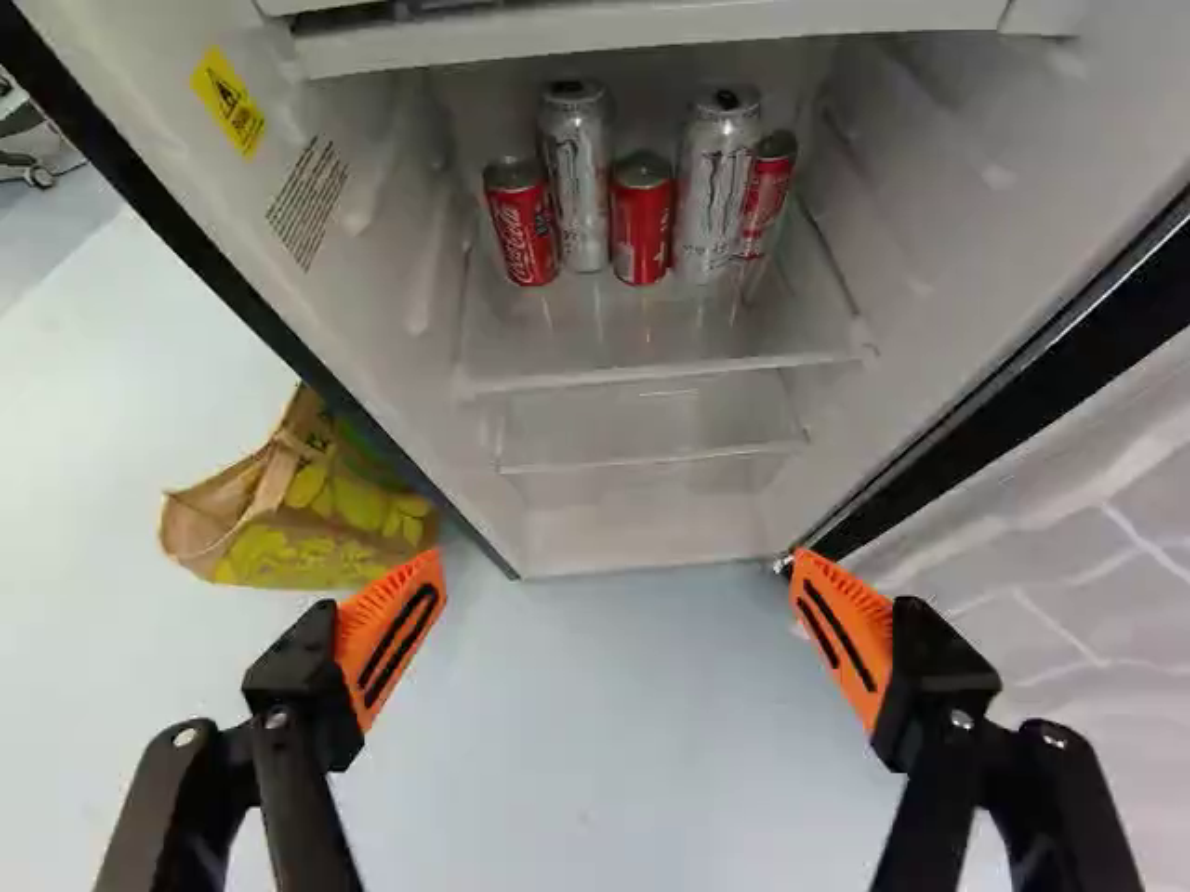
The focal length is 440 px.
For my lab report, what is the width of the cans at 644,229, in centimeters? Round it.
5 cm
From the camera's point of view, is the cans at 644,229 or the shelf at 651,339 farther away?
the shelf
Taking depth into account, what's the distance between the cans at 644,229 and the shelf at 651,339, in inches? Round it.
8 in
